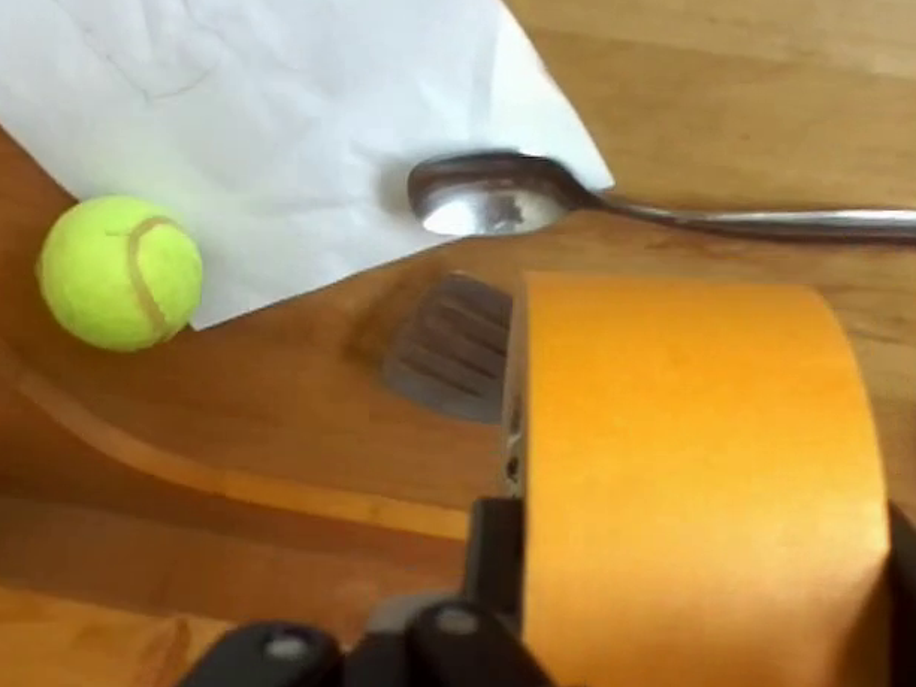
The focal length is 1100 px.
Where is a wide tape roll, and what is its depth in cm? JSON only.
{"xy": [706, 454], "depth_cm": 14.9}
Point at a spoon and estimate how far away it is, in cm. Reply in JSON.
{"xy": [762, 223], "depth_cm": 39.0}
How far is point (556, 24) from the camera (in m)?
0.358
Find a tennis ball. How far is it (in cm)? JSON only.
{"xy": [121, 274], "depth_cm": 41.7}
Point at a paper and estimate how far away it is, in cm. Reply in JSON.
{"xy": [287, 67], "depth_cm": 38.2}
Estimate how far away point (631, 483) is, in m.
0.147
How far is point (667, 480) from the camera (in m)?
0.148
